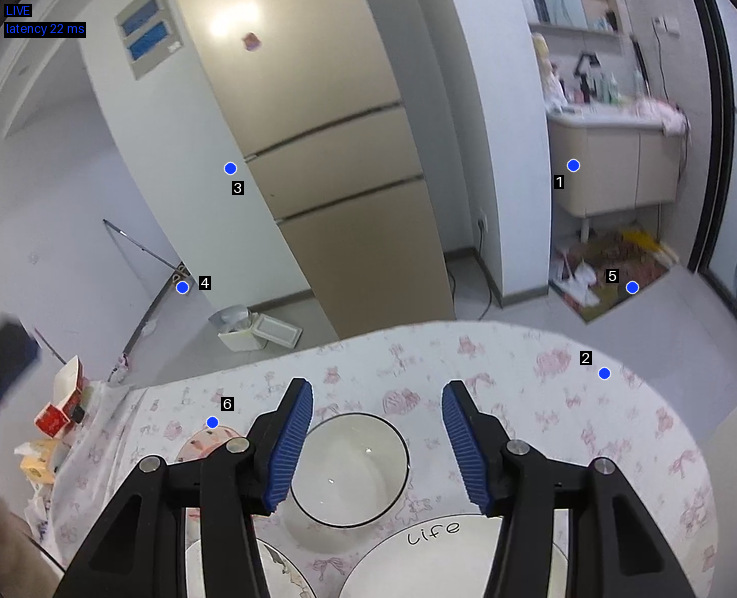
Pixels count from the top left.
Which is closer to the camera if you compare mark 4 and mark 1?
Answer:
mark 1
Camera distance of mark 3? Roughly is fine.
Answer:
135 cm
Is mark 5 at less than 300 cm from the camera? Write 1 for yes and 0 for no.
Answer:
1
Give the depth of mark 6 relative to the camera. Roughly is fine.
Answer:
41 cm
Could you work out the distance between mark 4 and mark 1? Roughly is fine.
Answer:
328 cm
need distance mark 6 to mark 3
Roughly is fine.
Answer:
135 cm
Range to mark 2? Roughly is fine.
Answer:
28 cm
